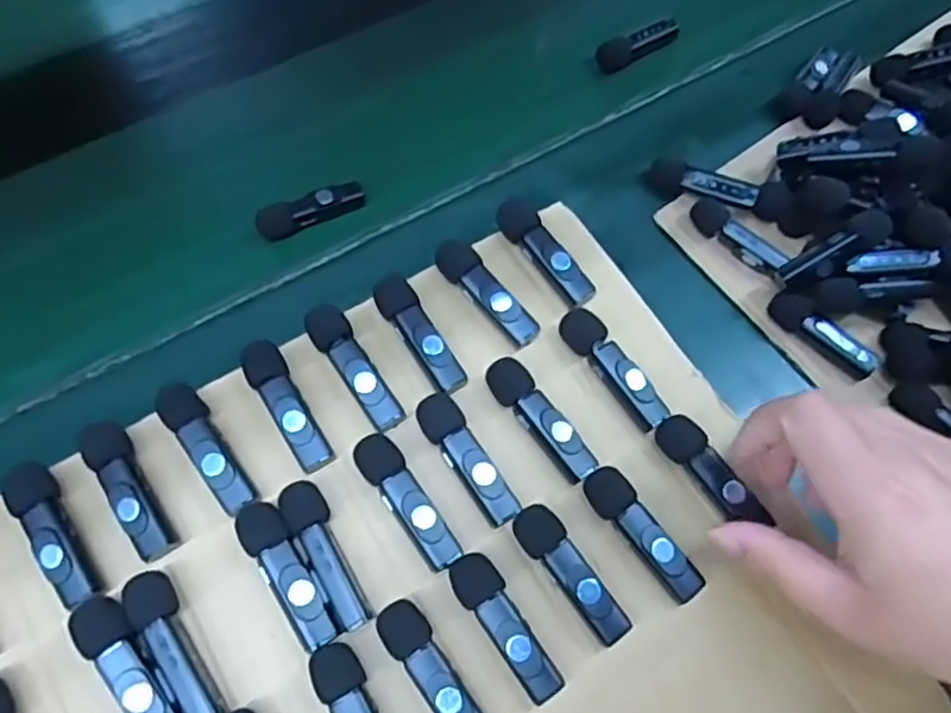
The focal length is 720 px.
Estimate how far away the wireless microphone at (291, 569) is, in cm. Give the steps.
Edges: (247, 504), (324, 645)
Actual span across the view ≈ 6.7 cm
Span in pixels = √((324 − 247)² + (645 − 504)²) = 161 px
Depth = focal length × actual span ÷ span in pixels = 720 × 6.7 ÷ 161 = 30.0 cm
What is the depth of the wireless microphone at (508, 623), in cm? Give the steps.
Edges: (459, 558), (554, 694)
Actual span across the view ≈ 7.0 cm
Span in pixels = √((554 − 459)² + (694 − 558)²) = 166 px
Depth = focal length × actual span ÷ span in pixels = 720 × 7.0 ÷ 166 = 30.4 cm
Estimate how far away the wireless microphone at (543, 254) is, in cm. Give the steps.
Edges: (504, 202), (583, 304)
Actual span across the view ≈ 6.6 cm
Span in pixels = √((583 − 504)² + (304 − 202)²) = 129 px
Depth = focal length × actual span ÷ span in pixels = 720 × 6.6 ÷ 129 = 36.8 cm
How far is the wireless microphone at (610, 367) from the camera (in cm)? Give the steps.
Edges: (567, 312), (660, 424)
Actual span across the view ≈ 7.0 cm
Span in pixels = √((660 − 567)² + (424 − 312)²) = 146 px
Depth = focal length × actual span ÷ span in pixels = 720 × 7.0 ÷ 146 = 34.5 cm
